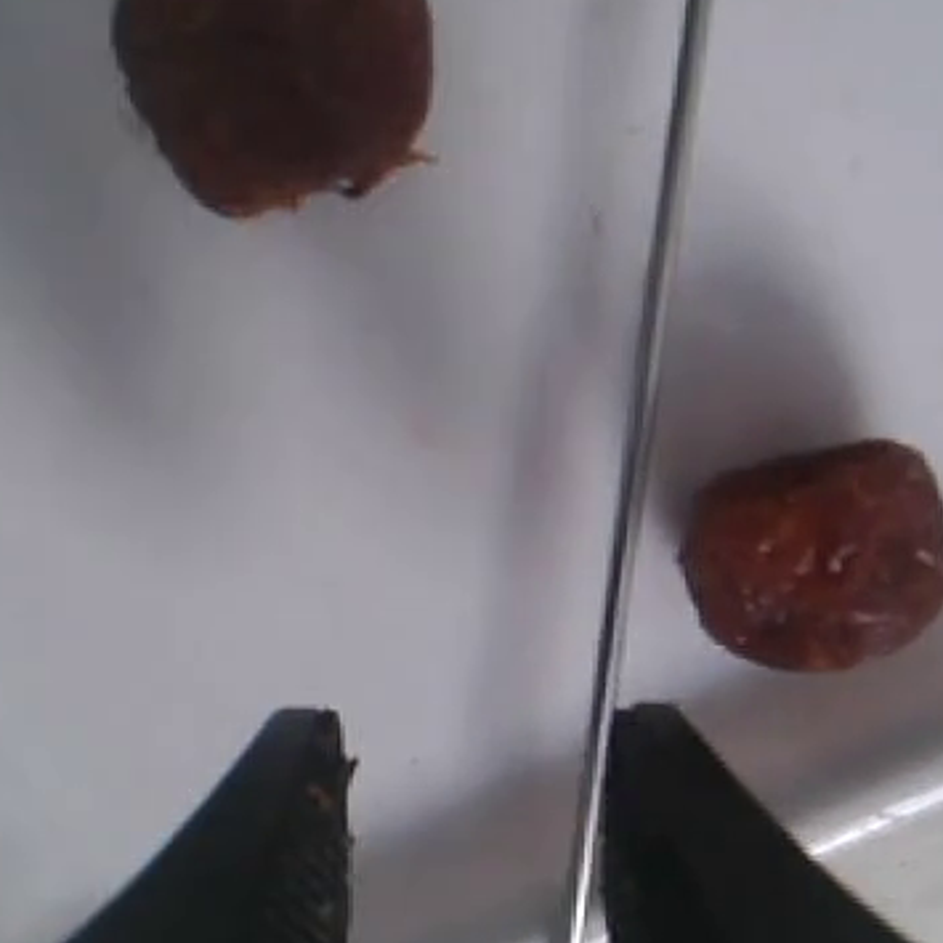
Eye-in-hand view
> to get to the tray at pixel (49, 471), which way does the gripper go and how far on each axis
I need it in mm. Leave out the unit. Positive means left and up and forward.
(46, 21, 30)
